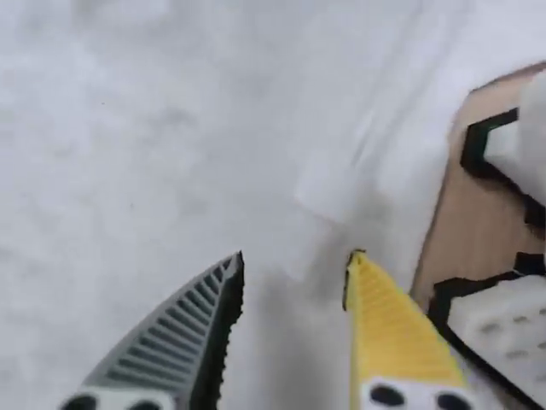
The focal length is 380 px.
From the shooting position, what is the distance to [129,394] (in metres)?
0.074

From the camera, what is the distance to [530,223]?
0.135m

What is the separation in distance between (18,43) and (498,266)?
198mm

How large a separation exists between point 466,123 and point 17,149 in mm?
169

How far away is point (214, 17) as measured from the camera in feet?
0.462

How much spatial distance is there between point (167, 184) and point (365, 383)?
3.92 inches

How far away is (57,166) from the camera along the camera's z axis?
0.493 ft

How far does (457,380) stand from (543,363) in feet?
0.199

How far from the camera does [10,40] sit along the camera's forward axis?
0.150 m

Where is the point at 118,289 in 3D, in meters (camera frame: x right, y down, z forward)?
(-0.060, 0.032, 0.149)

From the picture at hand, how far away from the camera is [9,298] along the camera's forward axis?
6.10 inches

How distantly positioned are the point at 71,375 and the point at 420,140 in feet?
0.528

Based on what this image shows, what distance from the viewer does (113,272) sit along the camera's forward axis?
0.149 m

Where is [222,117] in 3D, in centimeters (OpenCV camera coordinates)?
(-1.9, -3.3, 14.2)

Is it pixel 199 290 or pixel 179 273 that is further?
pixel 179 273

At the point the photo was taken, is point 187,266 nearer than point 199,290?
No

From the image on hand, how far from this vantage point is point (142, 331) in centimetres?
9.3

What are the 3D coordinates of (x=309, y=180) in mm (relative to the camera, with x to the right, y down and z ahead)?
(13, -9, 140)

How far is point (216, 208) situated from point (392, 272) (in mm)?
69

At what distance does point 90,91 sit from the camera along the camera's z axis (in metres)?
0.148
